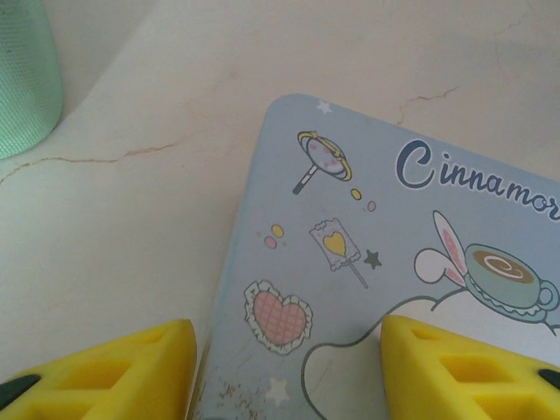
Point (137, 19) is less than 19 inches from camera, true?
yes
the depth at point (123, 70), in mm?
195 millimeters
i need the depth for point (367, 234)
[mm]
100 millimeters
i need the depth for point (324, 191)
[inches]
4.0 inches
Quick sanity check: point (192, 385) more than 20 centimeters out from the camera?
no
